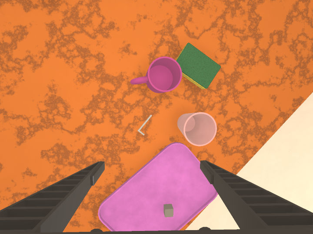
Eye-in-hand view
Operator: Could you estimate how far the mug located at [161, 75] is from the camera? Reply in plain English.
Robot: I'd estimate 42.5 centimeters.
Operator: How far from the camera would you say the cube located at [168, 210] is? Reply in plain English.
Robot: The camera is 44.1 centimeters from the cube located at [168, 210].
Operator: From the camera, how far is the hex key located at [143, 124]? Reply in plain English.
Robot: The hex key located at [143, 124] sits about 43.2 centimeters away.
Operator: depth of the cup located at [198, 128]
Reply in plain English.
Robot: It's about 42.9 centimeters away.
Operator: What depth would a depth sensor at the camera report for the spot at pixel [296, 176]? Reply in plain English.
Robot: The spot at pixel [296, 176] sits about 67.0 centimeters away.
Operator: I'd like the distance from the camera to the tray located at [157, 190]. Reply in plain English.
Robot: The camera is 45.5 centimeters from the tray located at [157, 190].
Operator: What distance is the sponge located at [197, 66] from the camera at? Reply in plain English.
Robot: Roughly 40.8 centimeters.
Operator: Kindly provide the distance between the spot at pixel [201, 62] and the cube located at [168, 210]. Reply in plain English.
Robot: About 37.3 centimeters apart.
